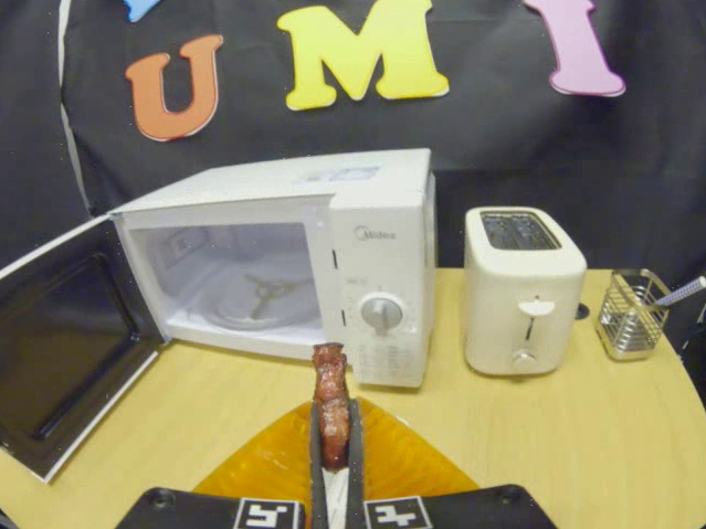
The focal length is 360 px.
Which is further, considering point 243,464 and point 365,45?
point 365,45

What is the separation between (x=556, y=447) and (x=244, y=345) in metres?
0.410

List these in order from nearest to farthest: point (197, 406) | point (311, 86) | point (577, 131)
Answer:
1. point (197, 406)
2. point (577, 131)
3. point (311, 86)

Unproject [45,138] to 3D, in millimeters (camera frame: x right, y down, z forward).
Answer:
(-893, -431, 692)

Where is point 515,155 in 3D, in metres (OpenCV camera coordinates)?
(0.335, -0.250, 0.642)

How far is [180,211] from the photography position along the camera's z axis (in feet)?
1.232

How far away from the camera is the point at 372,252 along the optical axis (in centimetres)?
31.1

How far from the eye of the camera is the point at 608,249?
0.652 m

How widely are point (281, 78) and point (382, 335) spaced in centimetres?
67.3

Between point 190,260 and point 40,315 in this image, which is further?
point 190,260

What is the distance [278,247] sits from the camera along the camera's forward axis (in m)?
0.680

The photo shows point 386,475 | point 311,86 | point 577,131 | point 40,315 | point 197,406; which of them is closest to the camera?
point 386,475

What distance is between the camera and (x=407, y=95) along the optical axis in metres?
0.654

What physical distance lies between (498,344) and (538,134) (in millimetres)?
505

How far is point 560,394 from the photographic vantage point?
0.347m

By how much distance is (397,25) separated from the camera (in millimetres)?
589

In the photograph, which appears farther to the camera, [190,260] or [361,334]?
[190,260]

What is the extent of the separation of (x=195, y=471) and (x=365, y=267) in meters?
0.296

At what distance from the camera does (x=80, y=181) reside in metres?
0.829

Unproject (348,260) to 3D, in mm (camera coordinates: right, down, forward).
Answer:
(-4, -4, 320)

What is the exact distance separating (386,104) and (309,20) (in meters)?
0.293

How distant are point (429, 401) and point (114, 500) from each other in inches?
14.75

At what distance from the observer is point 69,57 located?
2.003 feet
